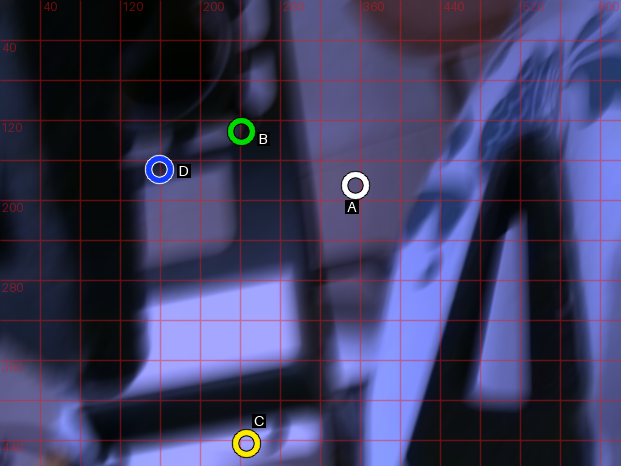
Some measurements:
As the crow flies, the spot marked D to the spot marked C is 19 cm.
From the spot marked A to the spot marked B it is 74 cm.
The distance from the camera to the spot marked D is 59 cm.
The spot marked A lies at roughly 130 cm from the camera.
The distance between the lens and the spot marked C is 52 cm.
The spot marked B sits 57 cm from the camera.
